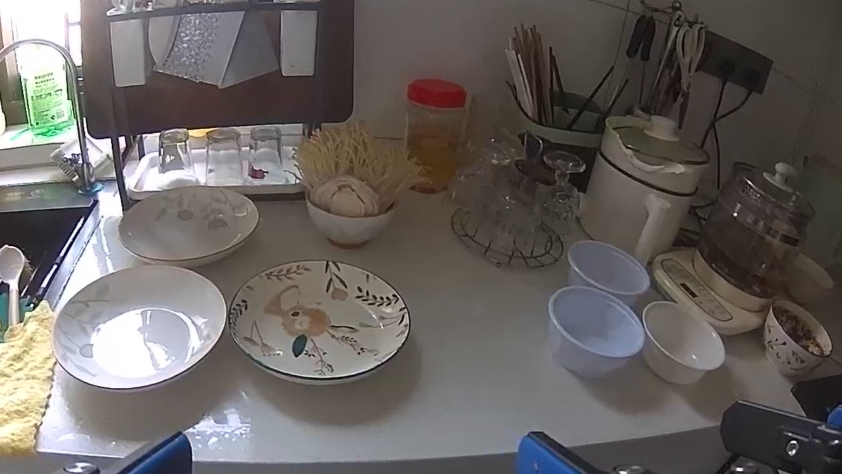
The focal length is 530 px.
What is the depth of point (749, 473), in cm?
8.6
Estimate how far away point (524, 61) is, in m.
0.689
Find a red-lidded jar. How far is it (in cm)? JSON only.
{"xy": [436, 103], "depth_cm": 73.7}
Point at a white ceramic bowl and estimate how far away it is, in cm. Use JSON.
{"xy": [597, 265], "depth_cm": 65.8}
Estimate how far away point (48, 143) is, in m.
0.786
